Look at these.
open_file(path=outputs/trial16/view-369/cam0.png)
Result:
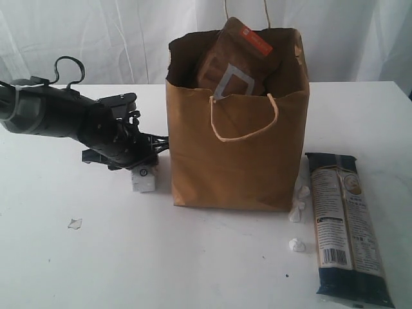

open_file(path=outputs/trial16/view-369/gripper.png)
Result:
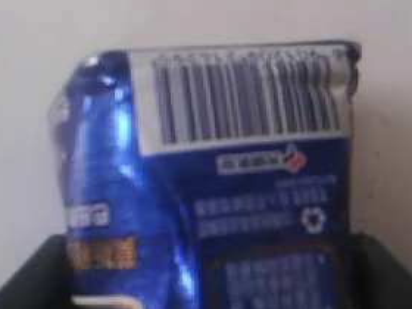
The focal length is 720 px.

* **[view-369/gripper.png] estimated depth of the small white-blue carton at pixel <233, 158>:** 9 centimetres
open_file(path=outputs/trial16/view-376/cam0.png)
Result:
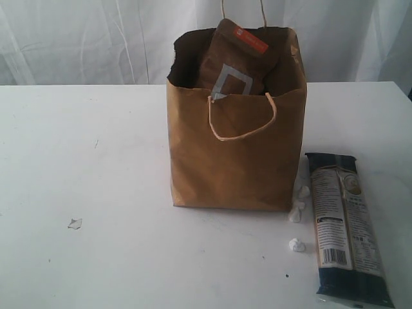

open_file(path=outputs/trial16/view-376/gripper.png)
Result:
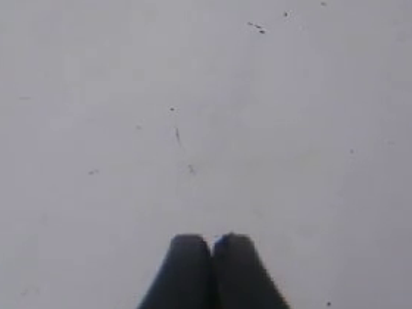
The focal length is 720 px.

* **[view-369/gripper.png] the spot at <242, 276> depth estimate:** 9 centimetres
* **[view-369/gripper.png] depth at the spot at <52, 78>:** 15 centimetres
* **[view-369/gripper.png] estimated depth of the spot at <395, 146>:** 16 centimetres
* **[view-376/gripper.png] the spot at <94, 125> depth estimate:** 27 centimetres
